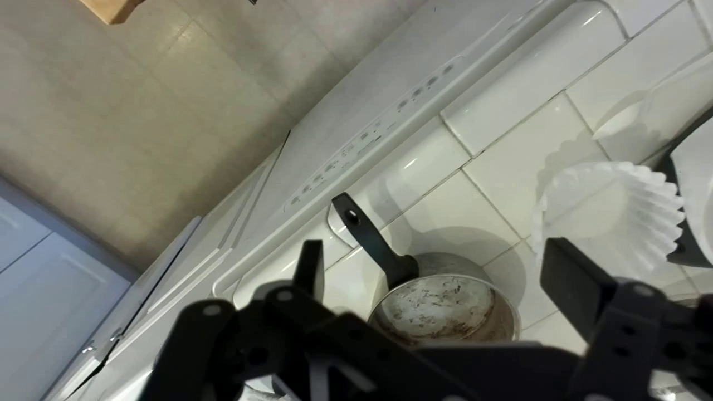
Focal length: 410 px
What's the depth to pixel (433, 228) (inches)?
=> 16.7 inches
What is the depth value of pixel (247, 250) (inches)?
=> 21.1 inches
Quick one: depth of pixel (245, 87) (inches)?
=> 50.1 inches
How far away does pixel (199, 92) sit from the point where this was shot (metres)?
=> 1.277 metres
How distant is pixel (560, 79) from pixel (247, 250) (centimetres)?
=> 40.6 centimetres
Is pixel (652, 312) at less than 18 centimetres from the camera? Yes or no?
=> yes
